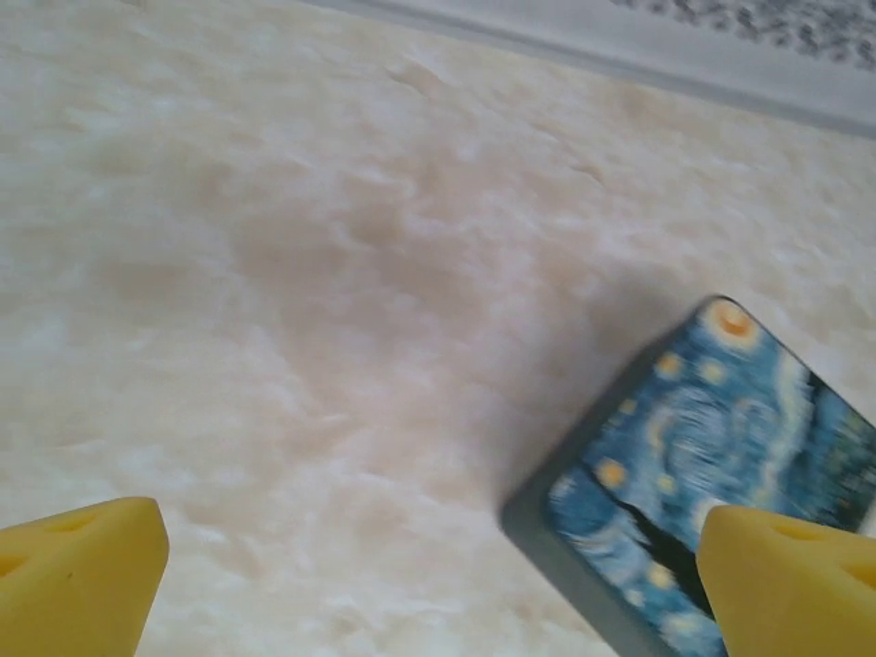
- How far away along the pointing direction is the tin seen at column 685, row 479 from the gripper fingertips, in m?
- 0.130 m.
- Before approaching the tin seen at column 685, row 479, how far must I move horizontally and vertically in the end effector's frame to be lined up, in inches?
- Right 4.7 in / down 4.1 in.
